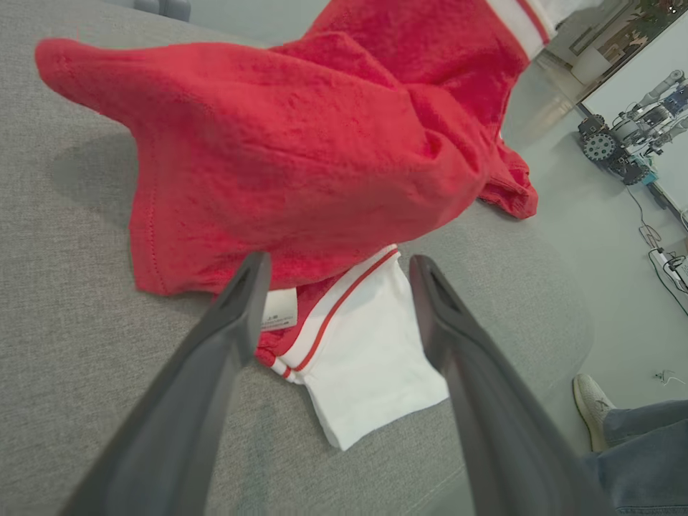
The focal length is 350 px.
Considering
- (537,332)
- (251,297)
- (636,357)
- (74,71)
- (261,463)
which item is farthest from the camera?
(636,357)

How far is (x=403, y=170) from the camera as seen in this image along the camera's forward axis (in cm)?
12.7

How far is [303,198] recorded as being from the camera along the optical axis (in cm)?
13.4

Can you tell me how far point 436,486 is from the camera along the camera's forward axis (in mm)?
245

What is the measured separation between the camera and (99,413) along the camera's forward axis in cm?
14.7

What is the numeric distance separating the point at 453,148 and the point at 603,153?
2.861 m

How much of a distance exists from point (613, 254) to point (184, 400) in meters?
2.147

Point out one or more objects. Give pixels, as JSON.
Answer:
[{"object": "white label", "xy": [279, 309]}]

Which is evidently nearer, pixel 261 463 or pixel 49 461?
pixel 49 461

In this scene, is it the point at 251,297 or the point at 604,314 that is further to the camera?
the point at 604,314

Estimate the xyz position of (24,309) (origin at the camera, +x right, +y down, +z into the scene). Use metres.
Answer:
(-0.143, 0.024, 0.146)

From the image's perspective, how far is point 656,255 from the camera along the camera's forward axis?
6.436 ft

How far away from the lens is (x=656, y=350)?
138.4cm

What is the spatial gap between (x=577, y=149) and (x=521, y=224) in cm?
252.8

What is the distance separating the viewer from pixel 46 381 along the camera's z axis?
14.1 centimetres

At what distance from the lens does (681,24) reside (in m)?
2.544

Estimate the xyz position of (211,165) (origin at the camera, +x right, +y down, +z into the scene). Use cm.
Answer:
(-5.3, -3.7, 13.6)

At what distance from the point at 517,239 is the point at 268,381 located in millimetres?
379
